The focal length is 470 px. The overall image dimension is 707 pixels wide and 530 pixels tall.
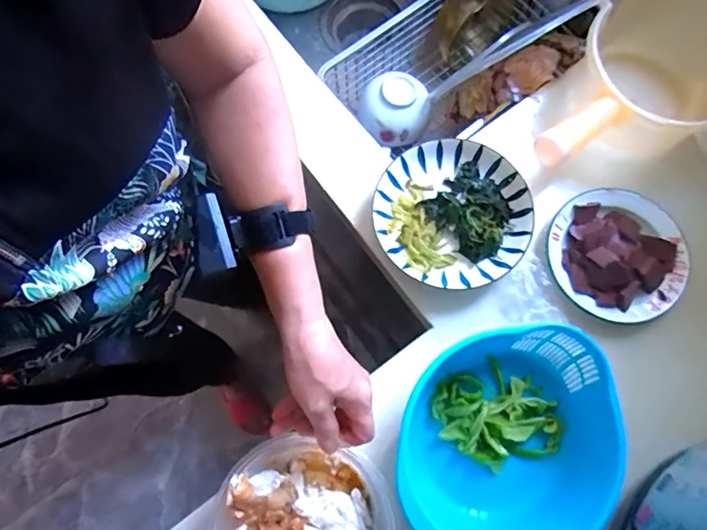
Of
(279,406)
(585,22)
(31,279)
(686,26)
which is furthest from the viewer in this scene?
(585,22)

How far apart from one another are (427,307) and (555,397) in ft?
0.543

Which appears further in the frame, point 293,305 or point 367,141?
point 367,141

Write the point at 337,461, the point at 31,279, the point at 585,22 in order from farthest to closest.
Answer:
the point at 585,22, the point at 337,461, the point at 31,279

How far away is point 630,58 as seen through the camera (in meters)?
0.603

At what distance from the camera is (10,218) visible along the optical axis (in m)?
0.233

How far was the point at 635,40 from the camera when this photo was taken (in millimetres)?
588

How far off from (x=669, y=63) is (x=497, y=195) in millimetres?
286

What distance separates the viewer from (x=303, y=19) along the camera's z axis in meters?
0.866

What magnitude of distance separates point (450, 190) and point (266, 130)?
27.0cm

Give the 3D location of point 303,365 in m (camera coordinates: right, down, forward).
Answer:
(-0.042, 0.084, 0.392)

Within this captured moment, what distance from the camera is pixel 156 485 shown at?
1250mm

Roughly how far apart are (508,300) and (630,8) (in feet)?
1.266

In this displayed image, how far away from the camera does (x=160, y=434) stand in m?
1.275

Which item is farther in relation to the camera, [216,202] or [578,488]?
[578,488]

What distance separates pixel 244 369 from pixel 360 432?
36.75 inches

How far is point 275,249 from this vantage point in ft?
1.275

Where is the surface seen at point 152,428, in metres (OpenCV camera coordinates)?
(-0.551, 0.448, 1.278)

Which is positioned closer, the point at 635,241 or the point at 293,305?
the point at 293,305

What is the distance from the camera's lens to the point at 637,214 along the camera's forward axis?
54.5 centimetres

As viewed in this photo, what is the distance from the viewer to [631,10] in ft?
1.856

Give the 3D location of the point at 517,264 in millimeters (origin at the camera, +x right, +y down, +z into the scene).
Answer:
(185, -1, 527)

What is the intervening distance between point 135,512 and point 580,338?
133.5 cm
